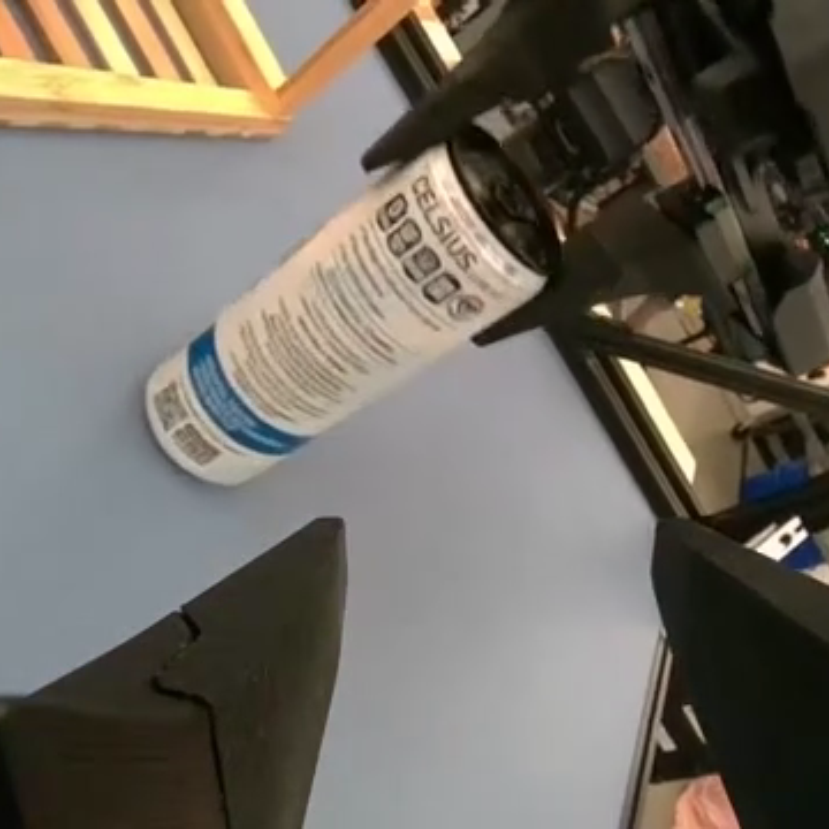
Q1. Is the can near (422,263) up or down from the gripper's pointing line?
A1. up

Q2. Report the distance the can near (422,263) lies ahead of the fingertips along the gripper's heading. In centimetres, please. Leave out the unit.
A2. 11.7

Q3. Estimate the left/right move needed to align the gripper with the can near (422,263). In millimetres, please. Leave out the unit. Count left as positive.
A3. 13

